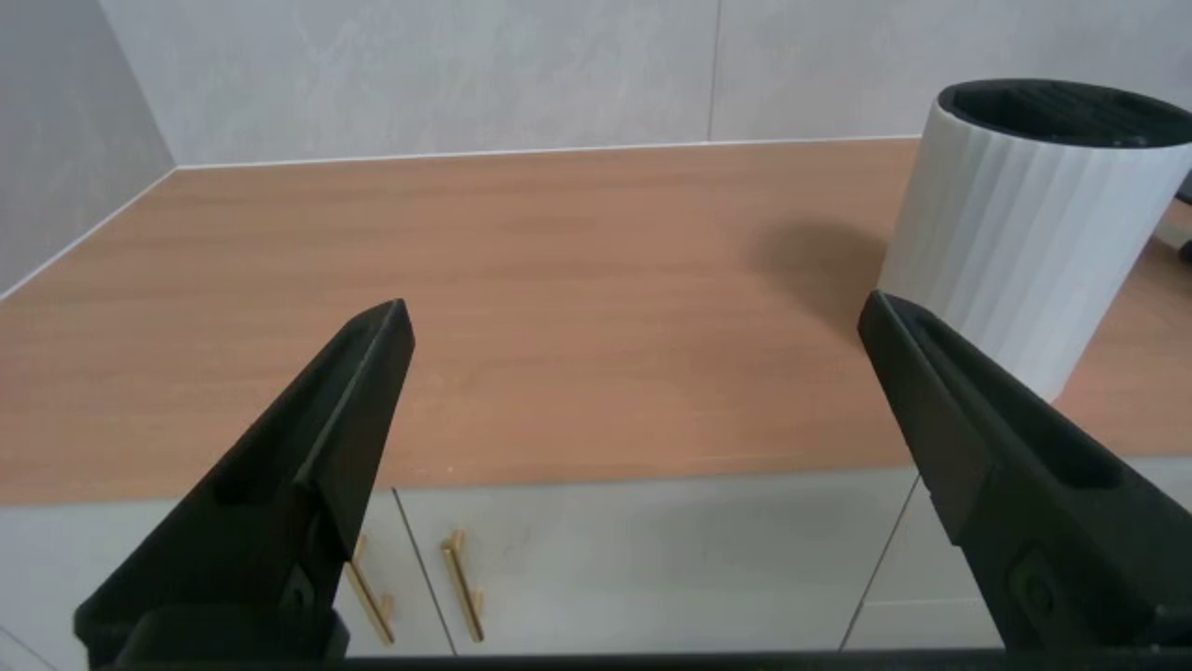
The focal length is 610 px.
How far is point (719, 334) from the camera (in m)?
0.539
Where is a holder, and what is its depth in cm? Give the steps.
Position in the image: (1034, 224)
Edge pixels: (922, 141), (1133, 264)
Size in the image = √((1133 − 922)² + (264 − 141)²) = 244 px
Physical size ≈ 15.4 cm
Distance = focal length × physical size / size in the image = 610 × 15.4 / 244 = 38.5 cm
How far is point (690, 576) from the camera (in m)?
0.545
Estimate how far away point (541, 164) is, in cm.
85.5
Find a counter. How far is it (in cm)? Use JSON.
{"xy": [559, 280], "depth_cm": 61.4}
